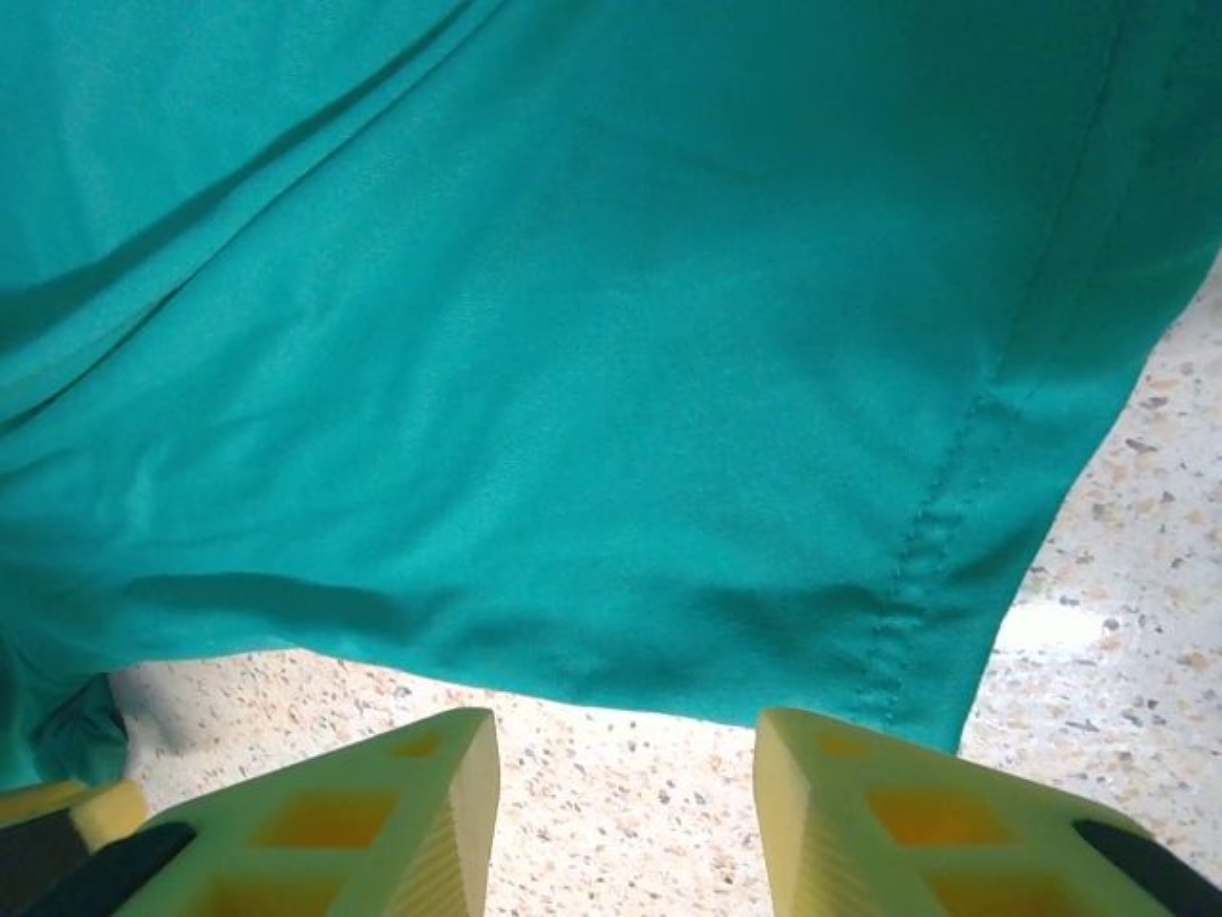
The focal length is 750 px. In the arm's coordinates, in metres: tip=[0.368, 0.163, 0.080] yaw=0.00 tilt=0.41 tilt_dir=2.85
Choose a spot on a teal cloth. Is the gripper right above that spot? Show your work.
Teal cloth: pixel (638, 354)
Where the gripper would land: (750, 535)
Gap right in the image ≈ -0.023 m
Gap up in the image ≈ 0.036 m
Image right, in the arm's axes = (cos(yaw), sin(yaw)) = (cos(0.00), sin(0.00)) = (1.000, 0.000)
Image up, in the arm's axes = (-sin(yaw), cos(yaw)) = (0.000, 1.000)
Move = gap right * image right + gap up * image up = -0.023 * (1.000, 0.000) + 0.036 * (0.000, 1.000) = (-0.023, 0.036) m
Goal = tip + move = (0.368, 0.163) + (-0.023, 0.036) = (0.345, 0.199) m
Distance to move = sqrt((-0.023)^2 + 0.036^2) = 0.043 m
Lined up (within 0.02 m)? 0.043 >= 0.02, so no
